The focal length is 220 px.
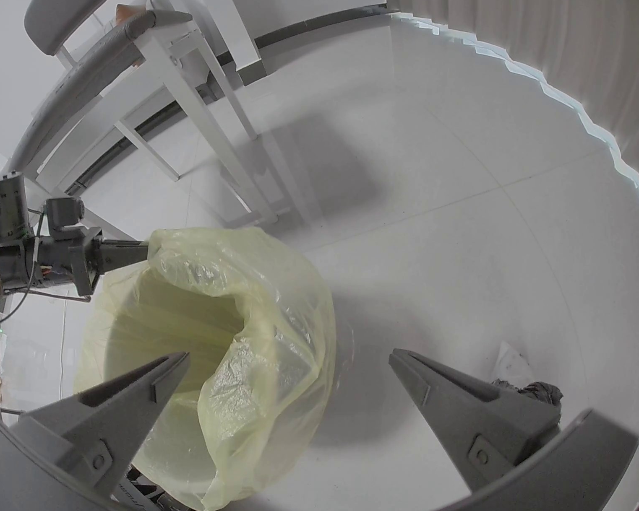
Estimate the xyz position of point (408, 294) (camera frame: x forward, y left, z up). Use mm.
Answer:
(370, -155, -68)

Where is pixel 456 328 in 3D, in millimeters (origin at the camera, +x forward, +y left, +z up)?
(330, -232, -122)

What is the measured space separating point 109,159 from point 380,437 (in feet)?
6.658

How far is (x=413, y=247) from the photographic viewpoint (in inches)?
15.76

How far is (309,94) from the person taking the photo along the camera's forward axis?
0.705 meters

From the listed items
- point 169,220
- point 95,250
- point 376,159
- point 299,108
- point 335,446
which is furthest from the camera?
point 299,108

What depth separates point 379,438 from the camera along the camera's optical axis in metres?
0.285

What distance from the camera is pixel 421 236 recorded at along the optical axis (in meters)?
0.405

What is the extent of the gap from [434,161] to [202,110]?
492mm

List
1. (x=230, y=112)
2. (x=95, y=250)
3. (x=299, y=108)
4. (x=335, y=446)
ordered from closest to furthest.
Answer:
(x=95, y=250)
(x=335, y=446)
(x=299, y=108)
(x=230, y=112)

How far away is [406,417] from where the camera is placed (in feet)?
0.956

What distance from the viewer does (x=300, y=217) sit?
480 mm

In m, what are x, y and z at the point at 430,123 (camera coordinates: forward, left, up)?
(0.522, -0.320, 0.360)

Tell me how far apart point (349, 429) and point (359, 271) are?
10.67 inches

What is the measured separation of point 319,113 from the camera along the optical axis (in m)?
0.636

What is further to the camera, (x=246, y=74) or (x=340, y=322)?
(x=246, y=74)

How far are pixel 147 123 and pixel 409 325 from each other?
1737 mm

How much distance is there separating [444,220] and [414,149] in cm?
21.2

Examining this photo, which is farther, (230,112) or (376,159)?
(230,112)

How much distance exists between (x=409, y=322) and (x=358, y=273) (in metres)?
0.124

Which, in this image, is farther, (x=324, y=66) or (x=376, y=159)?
(x=324, y=66)

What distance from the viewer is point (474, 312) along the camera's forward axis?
13.09 inches

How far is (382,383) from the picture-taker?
1.053 feet
